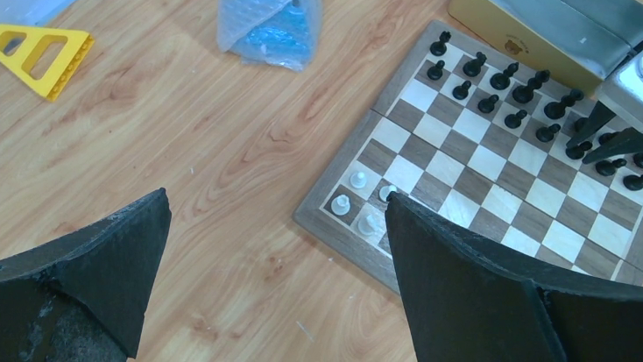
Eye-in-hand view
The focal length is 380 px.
[INFO] camera-to-black pawn near (x=461, y=90) distance: 40 centimetres
[INFO] measured fingertip distance to the board near (x=499, y=180): 31 centimetres
[INFO] the white pawn near (x=340, y=204) left-right relation to gripper: right
[INFO] gripper lateral delta to the black pawn near (x=461, y=90): 19 centimetres right
[INFO] forward reach from the fingertips to the white pawn near (x=340, y=204): 10 centimetres
